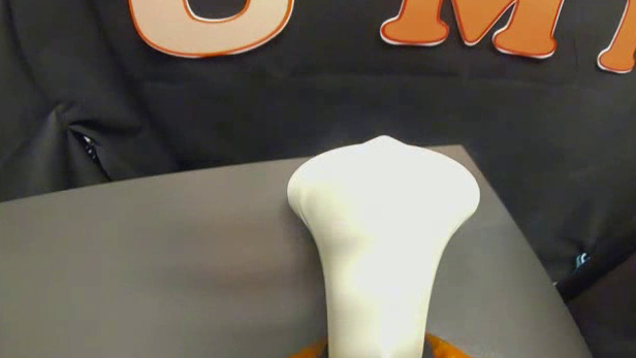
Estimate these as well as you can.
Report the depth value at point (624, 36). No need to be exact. It's about 401 mm away.
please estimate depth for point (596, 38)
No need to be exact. Roughly 428 mm from the viewpoint.
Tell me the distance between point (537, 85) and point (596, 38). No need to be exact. My estimate is 193 mm.
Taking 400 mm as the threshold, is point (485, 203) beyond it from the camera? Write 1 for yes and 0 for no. 0
